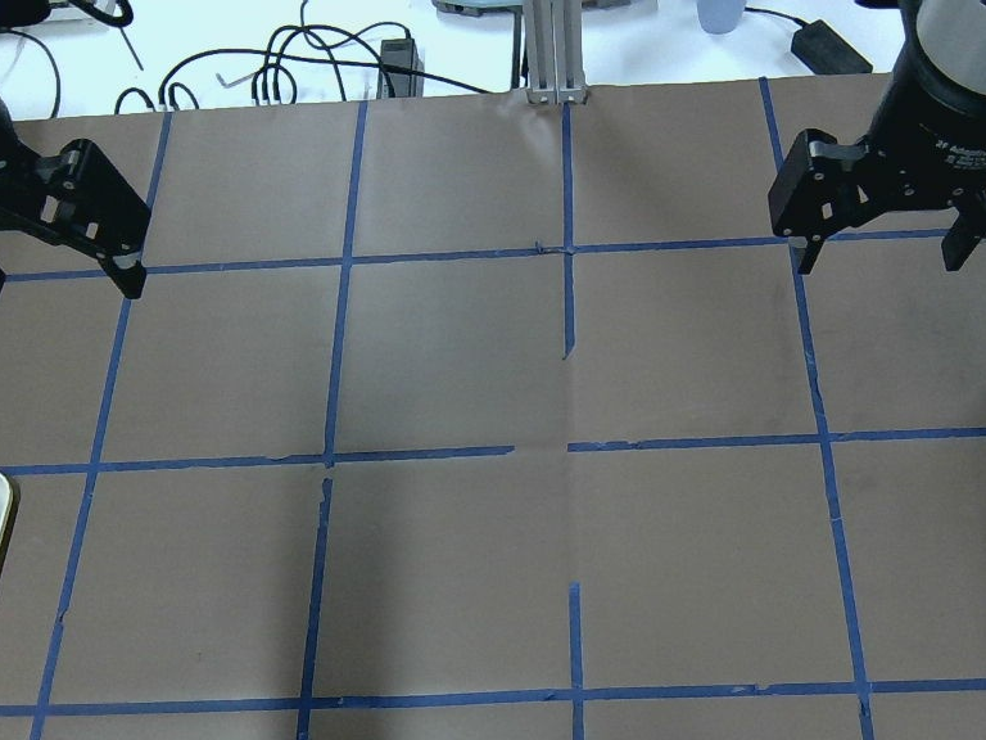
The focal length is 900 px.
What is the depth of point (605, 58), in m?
1.209
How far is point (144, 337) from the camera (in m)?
0.963
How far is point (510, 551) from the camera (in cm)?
84.0
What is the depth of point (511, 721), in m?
0.776
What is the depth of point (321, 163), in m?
1.049
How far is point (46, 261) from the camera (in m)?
1.018
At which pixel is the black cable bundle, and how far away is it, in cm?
(388, 50), 121.2 cm
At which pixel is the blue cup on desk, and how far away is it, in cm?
(718, 17), 118.8 cm
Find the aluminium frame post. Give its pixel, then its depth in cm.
(553, 28), 97.0 cm
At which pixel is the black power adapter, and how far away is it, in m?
(822, 49), 1.147 m
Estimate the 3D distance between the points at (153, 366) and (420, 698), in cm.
46.2
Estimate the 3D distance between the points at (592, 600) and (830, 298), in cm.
41.0
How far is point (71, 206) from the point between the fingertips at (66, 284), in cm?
7.6
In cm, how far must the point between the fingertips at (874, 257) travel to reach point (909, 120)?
15.0
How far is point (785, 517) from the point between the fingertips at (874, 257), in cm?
33.6
